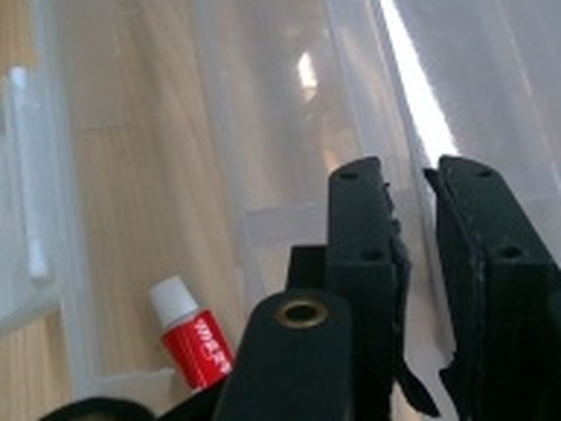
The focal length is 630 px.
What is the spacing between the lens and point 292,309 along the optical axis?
0.247 feet

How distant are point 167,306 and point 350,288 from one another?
17.8 cm

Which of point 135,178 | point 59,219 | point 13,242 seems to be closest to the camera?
point 59,219

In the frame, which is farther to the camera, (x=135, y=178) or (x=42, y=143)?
(x=135, y=178)

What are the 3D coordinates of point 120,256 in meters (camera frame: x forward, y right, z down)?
(0.272, -0.064, 0.019)

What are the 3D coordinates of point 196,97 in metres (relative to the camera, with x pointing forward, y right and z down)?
(0.301, -0.039, -0.054)

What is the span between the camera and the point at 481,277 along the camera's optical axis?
0.077m

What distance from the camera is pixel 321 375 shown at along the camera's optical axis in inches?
2.51

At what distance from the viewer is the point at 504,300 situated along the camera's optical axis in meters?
0.077

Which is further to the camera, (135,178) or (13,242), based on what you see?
(135,178)

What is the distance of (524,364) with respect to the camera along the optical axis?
0.077 meters

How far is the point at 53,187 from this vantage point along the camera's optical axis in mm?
175

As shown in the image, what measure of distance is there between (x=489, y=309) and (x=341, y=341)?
0.021m

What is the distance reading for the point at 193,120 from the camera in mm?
297

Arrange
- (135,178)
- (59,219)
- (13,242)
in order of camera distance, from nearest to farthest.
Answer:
(59,219) → (13,242) → (135,178)

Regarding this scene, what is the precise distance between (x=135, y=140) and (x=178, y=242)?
51 mm

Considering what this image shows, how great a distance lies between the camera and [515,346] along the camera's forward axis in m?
0.077

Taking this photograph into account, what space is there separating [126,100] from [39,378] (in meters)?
0.122

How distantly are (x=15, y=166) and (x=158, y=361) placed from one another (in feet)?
0.359

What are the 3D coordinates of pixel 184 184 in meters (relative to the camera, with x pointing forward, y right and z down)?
(0.286, -0.041, -0.012)

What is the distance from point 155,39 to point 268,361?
0.878 ft

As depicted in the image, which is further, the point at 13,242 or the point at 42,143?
the point at 13,242

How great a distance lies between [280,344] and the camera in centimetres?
6.9
